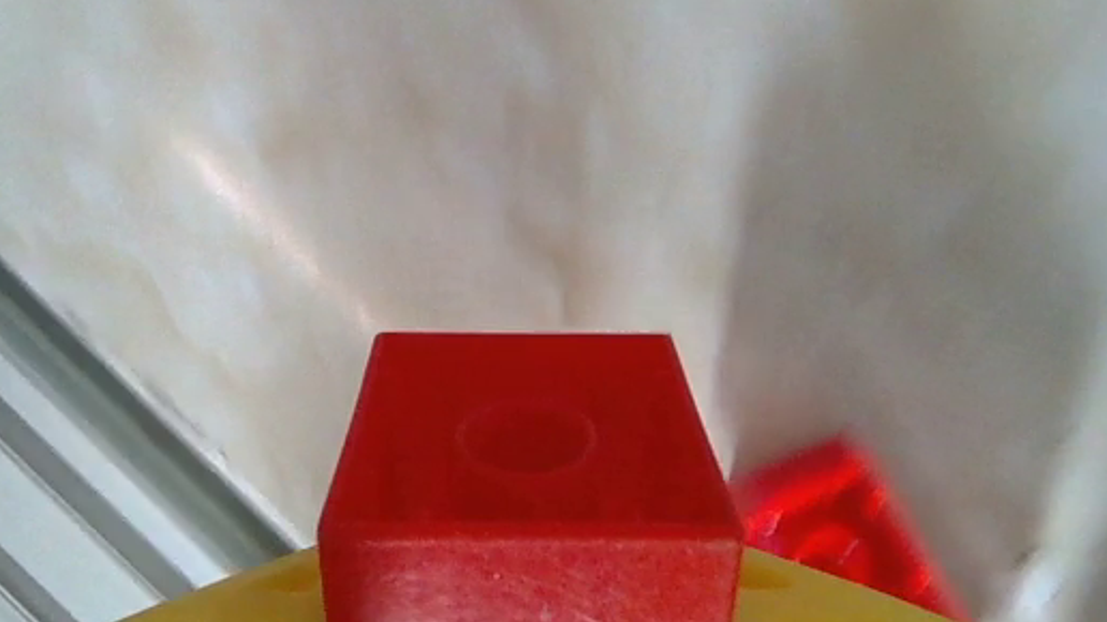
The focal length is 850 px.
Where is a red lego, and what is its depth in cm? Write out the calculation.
Position in the image: (530, 535)
Edge pixels: (320, 553), (739, 553)
Size in pixels = 739 - 320 = 419 px
Actual size ~ 2.8 cm
Depth = focal length * actual size / size in pixels = 850 * 2.8 / 419 = 5.7 cm
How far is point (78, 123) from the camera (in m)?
0.182
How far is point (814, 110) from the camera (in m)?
0.158
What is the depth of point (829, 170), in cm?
15.9
